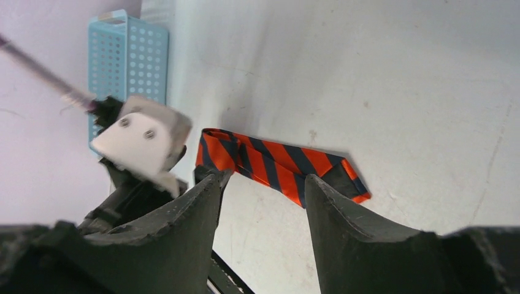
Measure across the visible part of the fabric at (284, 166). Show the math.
True size ≈ 6.0 cm
Endpoints: (279, 191), (290, 146)
Size in pixels = √((290 - 279)² + (191 - 146)²) = 46 px
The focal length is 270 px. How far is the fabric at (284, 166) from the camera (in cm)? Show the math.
Depth = focal length · true size / size in pixels = 270 · 6.0 / 46 = 35.2 cm
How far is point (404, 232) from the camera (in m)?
0.069
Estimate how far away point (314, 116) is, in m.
0.314
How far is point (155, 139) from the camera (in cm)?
16.5
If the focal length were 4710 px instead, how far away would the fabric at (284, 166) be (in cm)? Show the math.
Depth = focal length · true size / size in pixels = 4710 · 6.0 / 46 = 614.3 cm
